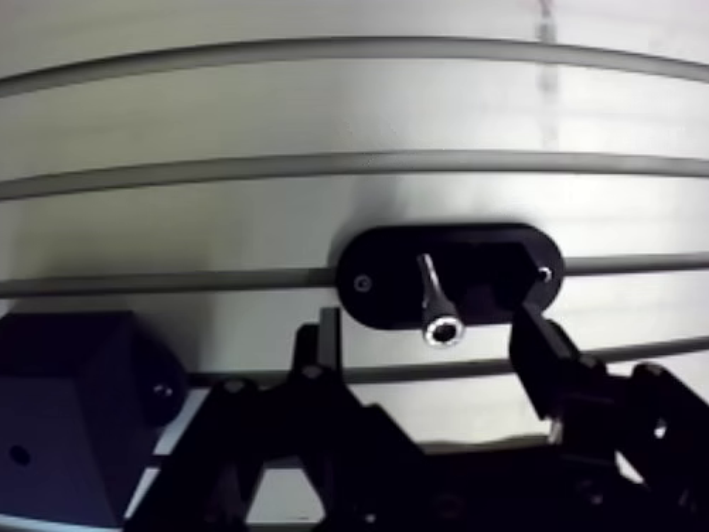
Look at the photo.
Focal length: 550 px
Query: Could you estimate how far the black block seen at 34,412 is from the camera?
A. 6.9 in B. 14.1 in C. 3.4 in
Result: A
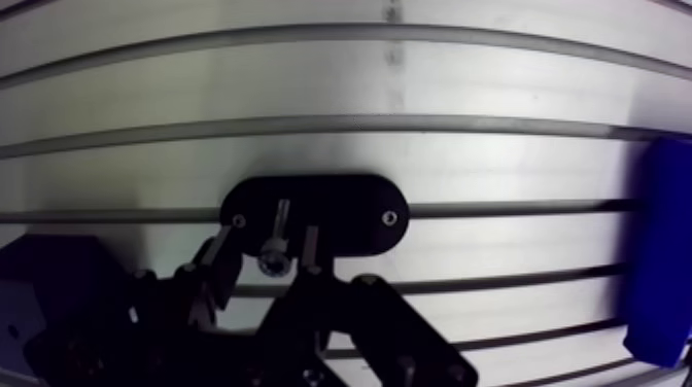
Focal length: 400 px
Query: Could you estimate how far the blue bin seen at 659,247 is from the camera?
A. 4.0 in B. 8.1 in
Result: B
